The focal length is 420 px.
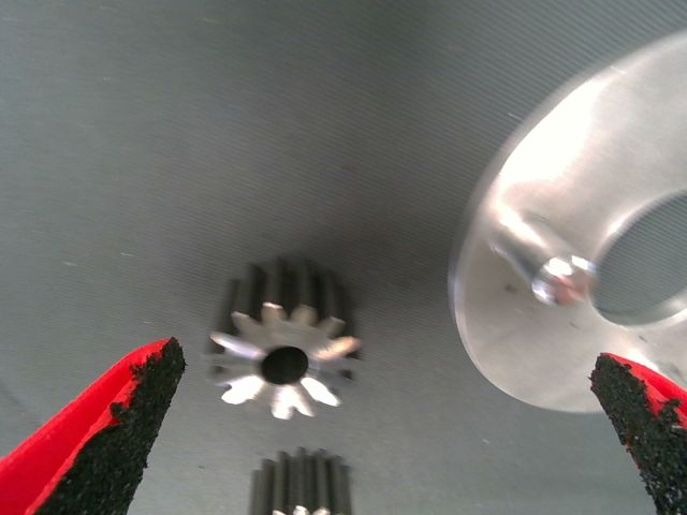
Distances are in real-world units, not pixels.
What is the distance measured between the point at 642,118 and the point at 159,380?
13.2cm

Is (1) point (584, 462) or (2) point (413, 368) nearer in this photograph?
(2) point (413, 368)

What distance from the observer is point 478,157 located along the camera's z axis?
0.112 metres

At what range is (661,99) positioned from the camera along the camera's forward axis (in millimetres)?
105

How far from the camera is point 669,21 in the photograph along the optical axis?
0.101 meters

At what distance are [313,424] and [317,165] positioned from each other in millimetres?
102

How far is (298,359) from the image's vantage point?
11.2cm

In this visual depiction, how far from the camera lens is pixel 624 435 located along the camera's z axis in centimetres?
8.6

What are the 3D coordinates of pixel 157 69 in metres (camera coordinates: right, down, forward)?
(-0.044, -0.044, 0.094)

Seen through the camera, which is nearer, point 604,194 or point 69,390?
point 604,194

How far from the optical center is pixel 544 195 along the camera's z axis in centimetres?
11.4

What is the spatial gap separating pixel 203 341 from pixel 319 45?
0.094 meters

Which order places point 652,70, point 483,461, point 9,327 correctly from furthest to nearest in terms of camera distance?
point 483,461
point 9,327
point 652,70

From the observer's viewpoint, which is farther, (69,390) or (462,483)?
(462,483)

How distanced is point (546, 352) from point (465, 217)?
6.0cm

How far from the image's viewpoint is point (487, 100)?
4.14 inches

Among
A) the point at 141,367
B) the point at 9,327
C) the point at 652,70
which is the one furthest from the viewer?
the point at 9,327

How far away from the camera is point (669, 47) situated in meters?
0.099

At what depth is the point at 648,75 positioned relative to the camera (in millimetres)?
102

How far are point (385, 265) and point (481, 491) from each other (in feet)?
0.456

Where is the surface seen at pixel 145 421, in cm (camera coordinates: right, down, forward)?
(-3.9, 3.0, 7.9)

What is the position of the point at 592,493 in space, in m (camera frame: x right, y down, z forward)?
(0.121, 0.116, 0.207)
